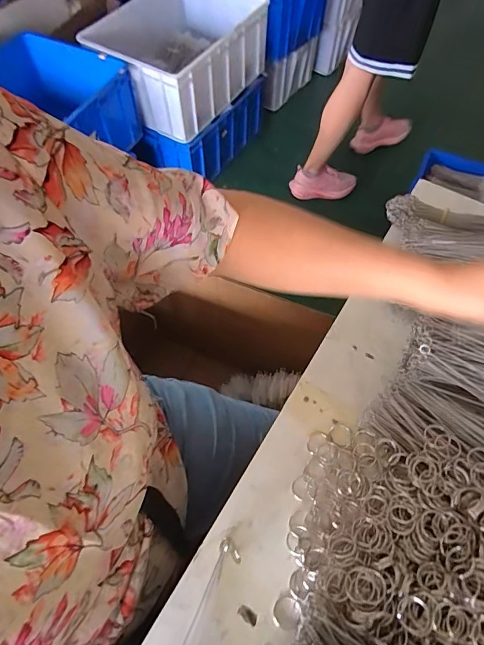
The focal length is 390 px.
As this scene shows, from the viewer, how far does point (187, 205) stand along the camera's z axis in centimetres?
32.3

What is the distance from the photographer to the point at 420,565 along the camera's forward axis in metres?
0.327

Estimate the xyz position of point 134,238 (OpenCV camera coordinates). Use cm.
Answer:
(-7.9, -6.2, 29.7)

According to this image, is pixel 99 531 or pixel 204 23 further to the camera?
pixel 204 23

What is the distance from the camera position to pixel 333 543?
1.156 ft

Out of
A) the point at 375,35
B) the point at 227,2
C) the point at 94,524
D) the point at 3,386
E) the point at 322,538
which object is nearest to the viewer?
the point at 3,386

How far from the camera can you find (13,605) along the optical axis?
0.207 meters

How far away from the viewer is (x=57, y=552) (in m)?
0.230

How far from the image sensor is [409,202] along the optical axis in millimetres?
547

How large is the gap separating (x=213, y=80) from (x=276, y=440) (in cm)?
138.3

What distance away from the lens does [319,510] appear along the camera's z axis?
1.229 ft

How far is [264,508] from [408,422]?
0.559ft

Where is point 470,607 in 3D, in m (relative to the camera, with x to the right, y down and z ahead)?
(0.182, 0.226, 0.292)

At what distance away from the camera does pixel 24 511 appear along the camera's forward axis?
0.684 ft

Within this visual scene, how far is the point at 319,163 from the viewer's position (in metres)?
1.678

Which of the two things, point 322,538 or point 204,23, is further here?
point 204,23

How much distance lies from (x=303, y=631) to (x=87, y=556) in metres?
0.194

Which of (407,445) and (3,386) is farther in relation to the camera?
(407,445)

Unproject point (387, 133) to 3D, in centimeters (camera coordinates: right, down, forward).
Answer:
(69.9, -89.6, 182.9)

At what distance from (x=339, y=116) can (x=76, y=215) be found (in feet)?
5.017

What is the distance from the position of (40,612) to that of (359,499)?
27.3 centimetres

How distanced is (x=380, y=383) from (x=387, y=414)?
5.6 centimetres

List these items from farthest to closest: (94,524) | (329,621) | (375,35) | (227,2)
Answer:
(227,2) > (375,35) > (329,621) > (94,524)
